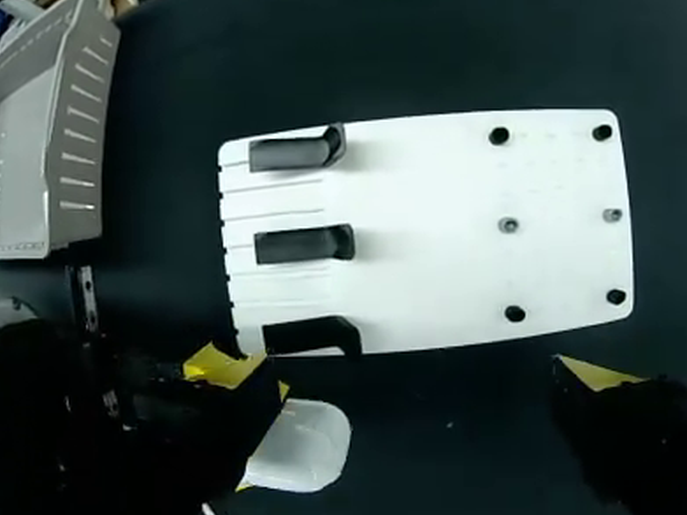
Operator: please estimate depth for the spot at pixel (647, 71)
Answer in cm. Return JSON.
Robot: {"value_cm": 19.8}
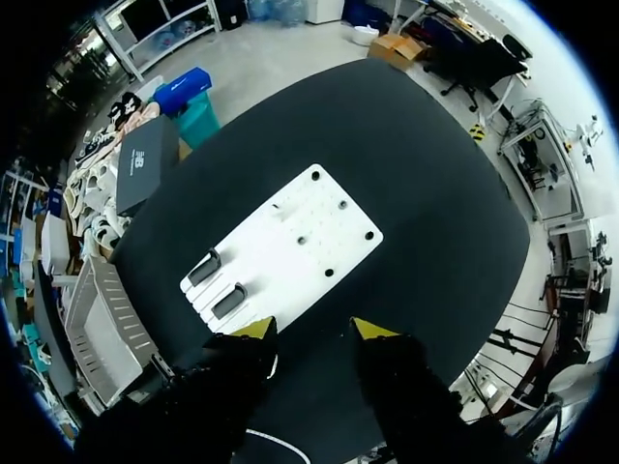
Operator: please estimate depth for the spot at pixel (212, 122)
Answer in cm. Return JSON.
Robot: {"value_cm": 93.3}
